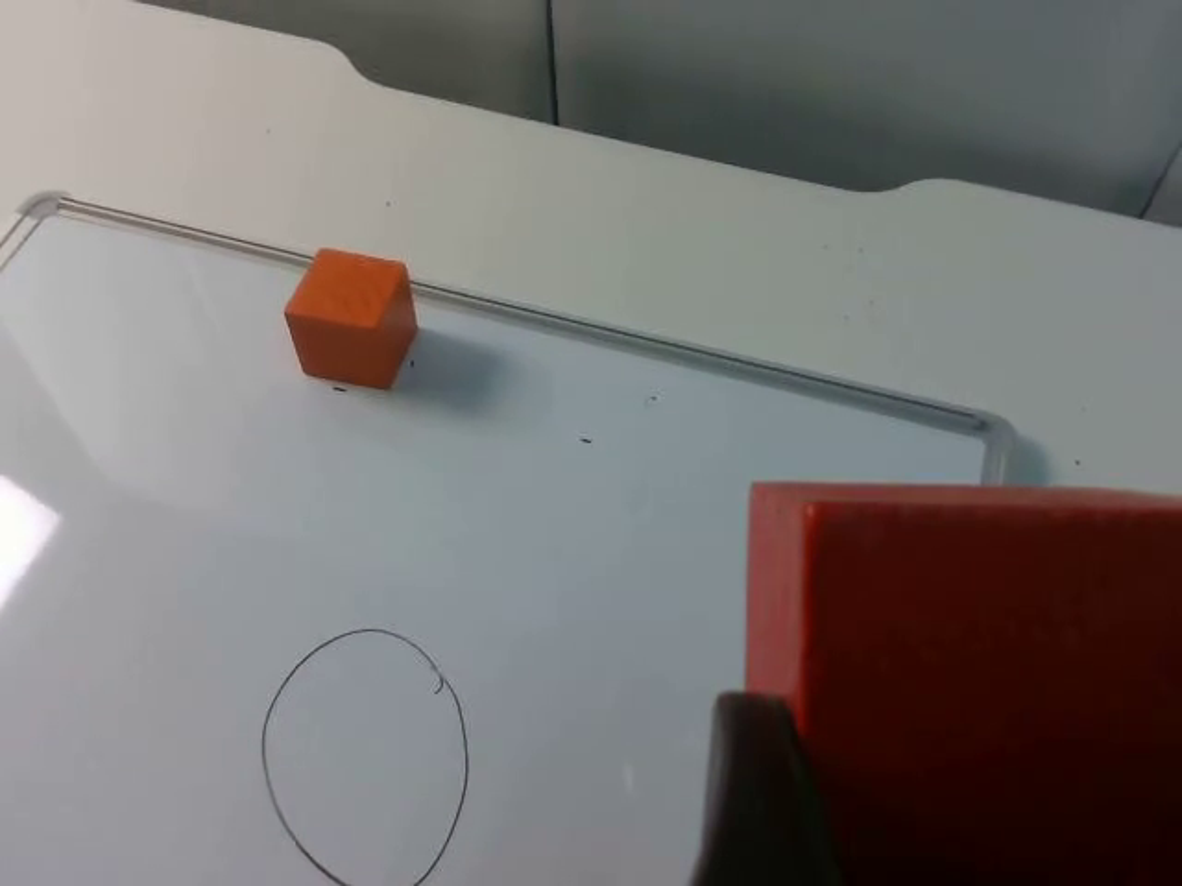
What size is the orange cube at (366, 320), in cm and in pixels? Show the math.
True span ~ 7.4 cm
Opposite edges: (287, 306), (416, 330)
Span in the image = sqrt((416 - 287)**2 + (330 - 306)**2) = 131 px
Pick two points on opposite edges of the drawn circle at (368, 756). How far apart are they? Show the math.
True span ~ 9.0 cm
Opposite edges: (263, 756), (468, 756)
Span in the image = 468 - 263 = 205 px
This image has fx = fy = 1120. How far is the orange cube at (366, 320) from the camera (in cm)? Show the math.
Depth = focal length * true span / span in the image = 1120 * 7.4 / 131 = 63.3 cm
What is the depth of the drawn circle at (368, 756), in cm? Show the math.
Depth = focal length * true span / span in the image = 1120 * 9.0 / 205 = 49.2 cm
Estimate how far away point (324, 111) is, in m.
0.755
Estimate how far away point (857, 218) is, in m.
0.697
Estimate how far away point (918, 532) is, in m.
0.103
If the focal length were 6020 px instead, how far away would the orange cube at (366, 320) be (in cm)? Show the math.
Depth = focal length * true span / span in the image = 6020 * 7.4 / 131 = 340.1 cm
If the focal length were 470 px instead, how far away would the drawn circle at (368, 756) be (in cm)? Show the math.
Depth = focal length * true span / span in the image = 470 * 9.0 / 205 = 20.6 cm
